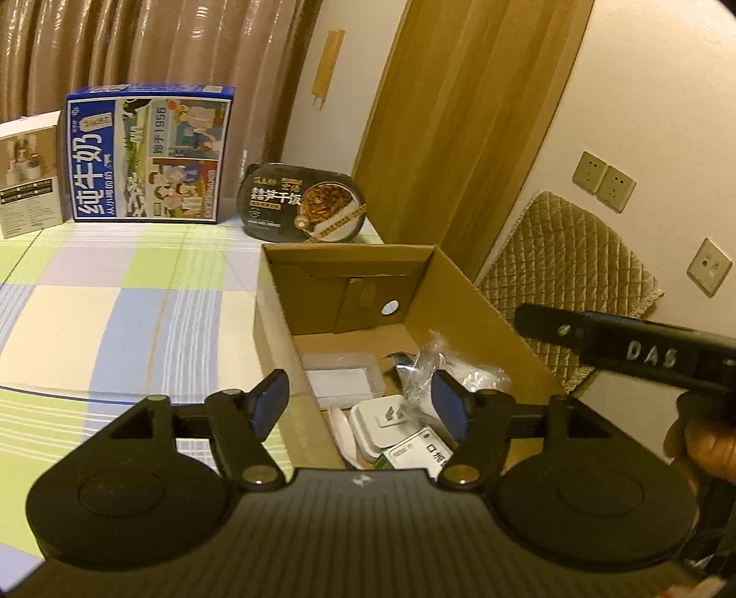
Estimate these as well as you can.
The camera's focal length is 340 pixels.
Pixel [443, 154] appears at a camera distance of 72.5 cm.
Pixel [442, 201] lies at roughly 81.4 cm from the camera.
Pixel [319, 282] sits 36.6 cm from the camera.
